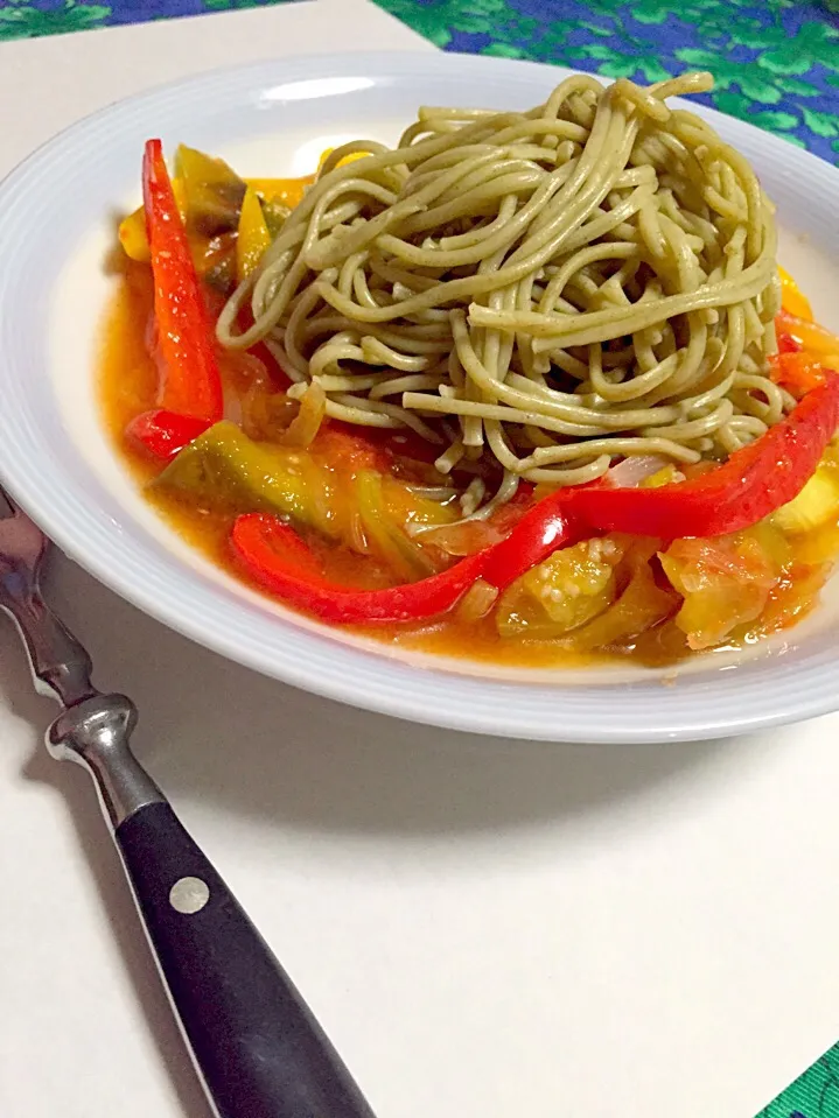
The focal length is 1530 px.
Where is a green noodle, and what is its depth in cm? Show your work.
Position in the image: (536, 288)
Endpoints: (232, 297), (778, 283)
Apparent size = √((778 − 232)² + (297 − 283)²) = 546 px
Actual size ≈ 14.2 cm
Depth = focal length × actual size / apparent size = 1530 × 14.2 / 546 = 39.8 cm
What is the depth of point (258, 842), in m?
0.329
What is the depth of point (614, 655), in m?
0.356
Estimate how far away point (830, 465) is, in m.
0.389
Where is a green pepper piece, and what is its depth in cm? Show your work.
Position in the image: (252, 478)
Endpoints: (170, 462), (334, 499)
Apparent size = √((334 − 170)² + (499 − 462)²) = 168 px
Actual size ≈ 4.0 cm
Depth = focal length × actual size / apparent size = 1530 × 4.0 / 168 = 36.4 cm
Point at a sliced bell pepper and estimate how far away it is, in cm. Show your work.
Position in the image: (394, 602)
Endpoints: (250, 574), (579, 536)
Apparent size = √((579 − 250)² + (574 − 536)²) = 331 px
Actual size ≈ 7.7 cm
Depth = focal length × actual size / apparent size = 1530 × 7.7 / 331 = 35.6 cm
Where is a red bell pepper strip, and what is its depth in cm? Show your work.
Position in the image: (175, 327)
Endpoints: (159, 140), (182, 445)
Apparent size = √((182 − 159)² + (445 − 140)²) = 306 px
Actual size ≈ 8.0 cm
Depth = focal length × actual size / apparent size = 1530 × 8.0 / 306 = 40.0 cm
